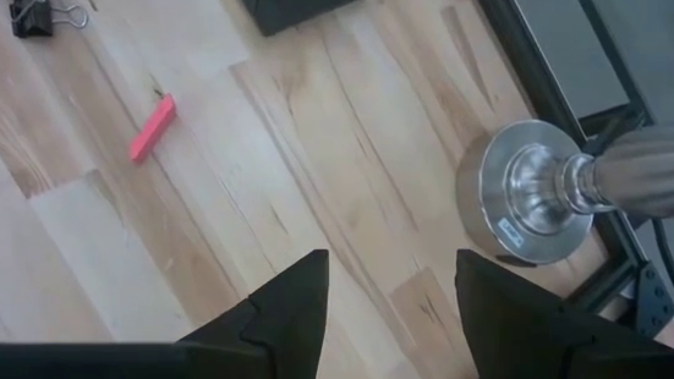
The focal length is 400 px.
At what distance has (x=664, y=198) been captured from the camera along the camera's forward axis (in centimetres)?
22.6

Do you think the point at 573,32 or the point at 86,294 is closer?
the point at 86,294

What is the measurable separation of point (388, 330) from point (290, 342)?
264 millimetres

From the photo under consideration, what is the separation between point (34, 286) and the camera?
25.1 cm

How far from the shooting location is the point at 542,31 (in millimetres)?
1488

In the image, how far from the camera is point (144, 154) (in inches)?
10.74

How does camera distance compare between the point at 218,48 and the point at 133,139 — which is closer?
the point at 133,139

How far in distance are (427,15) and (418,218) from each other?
0.187 m

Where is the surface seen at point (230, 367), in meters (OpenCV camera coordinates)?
(-0.012, 0.020, 0.044)

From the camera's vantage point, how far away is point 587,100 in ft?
4.934

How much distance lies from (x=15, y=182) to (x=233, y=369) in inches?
11.21

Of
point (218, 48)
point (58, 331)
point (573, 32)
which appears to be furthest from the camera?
point (573, 32)

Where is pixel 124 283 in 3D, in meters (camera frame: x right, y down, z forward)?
(-0.140, 0.062, 0.265)

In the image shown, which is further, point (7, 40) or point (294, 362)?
point (7, 40)

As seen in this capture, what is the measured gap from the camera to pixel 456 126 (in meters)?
0.355

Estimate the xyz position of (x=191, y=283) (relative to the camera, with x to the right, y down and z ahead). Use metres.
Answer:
(-0.100, 0.065, 0.277)

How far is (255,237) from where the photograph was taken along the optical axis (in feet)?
0.961

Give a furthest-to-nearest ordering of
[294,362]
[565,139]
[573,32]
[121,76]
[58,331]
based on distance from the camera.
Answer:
1. [573,32]
2. [565,139]
3. [121,76]
4. [58,331]
5. [294,362]

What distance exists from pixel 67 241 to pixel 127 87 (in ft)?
0.361

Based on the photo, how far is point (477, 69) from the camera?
1.214 ft

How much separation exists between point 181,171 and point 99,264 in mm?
79

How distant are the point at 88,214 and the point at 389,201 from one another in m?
0.215

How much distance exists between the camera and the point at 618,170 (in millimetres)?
248
